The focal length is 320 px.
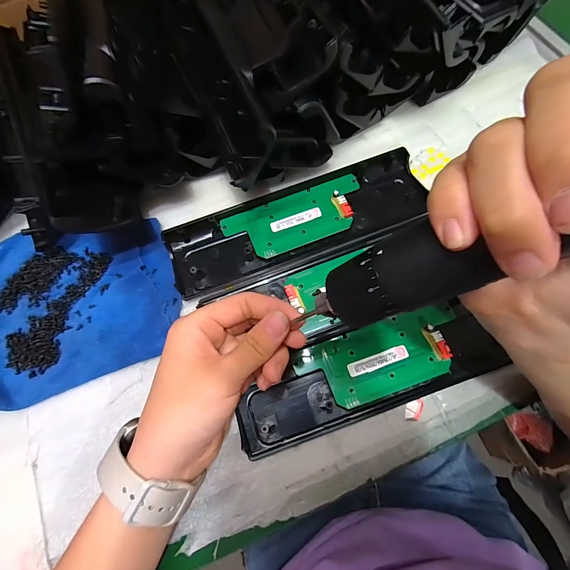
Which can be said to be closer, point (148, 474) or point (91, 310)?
point (148, 474)

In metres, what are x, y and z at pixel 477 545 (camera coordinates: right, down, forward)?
(0.179, 0.242, 0.305)

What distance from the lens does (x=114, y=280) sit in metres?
0.294

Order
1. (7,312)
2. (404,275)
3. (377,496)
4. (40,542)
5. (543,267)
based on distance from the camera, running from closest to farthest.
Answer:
1. (543,267)
2. (404,275)
3. (40,542)
4. (7,312)
5. (377,496)

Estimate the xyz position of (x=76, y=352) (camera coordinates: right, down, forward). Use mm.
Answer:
(-180, 58, 274)

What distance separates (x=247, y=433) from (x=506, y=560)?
275 mm

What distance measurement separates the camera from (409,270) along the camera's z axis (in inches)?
5.14

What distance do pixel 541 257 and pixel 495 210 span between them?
1.9cm

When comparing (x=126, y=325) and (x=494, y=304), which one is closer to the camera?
(x=494, y=304)

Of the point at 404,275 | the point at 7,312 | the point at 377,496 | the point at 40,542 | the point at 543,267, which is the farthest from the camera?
the point at 377,496

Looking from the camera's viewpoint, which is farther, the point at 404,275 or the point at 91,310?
the point at 91,310

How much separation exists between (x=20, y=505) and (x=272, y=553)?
0.859ft

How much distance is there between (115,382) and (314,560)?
266 millimetres

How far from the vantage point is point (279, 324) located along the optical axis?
0.643 ft

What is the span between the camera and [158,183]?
0.981ft

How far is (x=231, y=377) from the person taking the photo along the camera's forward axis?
183mm

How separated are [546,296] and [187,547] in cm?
27.7

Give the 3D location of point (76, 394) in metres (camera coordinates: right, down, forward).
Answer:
(-0.176, 0.092, 0.268)

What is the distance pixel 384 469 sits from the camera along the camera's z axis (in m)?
0.248

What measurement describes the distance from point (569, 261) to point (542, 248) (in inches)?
1.17

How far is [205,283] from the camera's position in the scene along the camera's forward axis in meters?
0.293

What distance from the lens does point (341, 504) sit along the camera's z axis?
0.379m

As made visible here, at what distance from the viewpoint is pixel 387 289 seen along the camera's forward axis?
137 millimetres
